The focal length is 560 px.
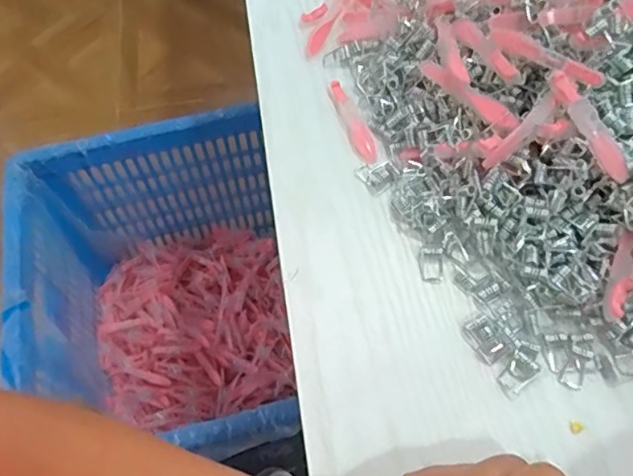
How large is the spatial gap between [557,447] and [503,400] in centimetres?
3.5

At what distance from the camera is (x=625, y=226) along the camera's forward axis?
33.3 centimetres

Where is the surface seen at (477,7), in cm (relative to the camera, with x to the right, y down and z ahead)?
(12.0, -17.1, 41.5)

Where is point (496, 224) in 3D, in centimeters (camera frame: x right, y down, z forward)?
(11.2, -0.8, 34.9)

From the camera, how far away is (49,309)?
78.6 cm

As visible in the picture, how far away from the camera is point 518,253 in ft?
1.142

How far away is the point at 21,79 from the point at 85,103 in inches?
7.36

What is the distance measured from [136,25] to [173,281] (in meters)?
0.948

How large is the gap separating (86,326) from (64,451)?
760 mm

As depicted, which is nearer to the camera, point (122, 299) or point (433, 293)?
point (433, 293)

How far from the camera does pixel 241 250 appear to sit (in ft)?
3.778

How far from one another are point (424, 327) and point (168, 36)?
1.507m

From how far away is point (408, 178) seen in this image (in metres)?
0.386

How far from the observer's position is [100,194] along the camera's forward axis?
0.954 metres

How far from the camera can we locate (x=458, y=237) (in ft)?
1.178

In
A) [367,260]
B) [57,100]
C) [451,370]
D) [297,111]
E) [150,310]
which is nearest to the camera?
[451,370]

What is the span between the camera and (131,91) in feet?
5.021

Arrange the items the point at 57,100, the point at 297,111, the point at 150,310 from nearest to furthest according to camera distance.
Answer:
the point at 297,111 → the point at 150,310 → the point at 57,100

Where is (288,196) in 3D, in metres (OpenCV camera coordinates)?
(-0.019, -0.029, 0.387)

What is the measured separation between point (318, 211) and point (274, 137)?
77mm

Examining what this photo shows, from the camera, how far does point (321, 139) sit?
1.357 ft

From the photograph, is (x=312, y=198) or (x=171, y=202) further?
(x=171, y=202)

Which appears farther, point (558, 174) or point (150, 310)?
point (150, 310)
